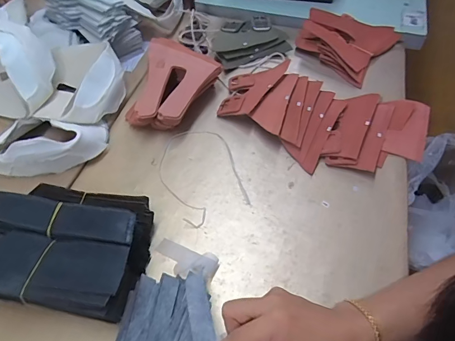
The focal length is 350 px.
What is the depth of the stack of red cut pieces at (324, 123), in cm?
63.0
